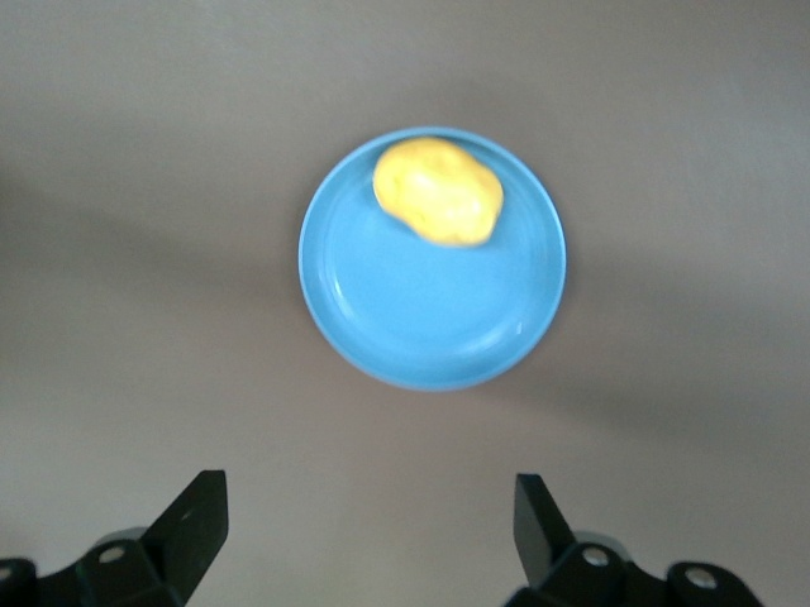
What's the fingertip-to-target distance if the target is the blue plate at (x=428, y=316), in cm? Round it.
24 cm

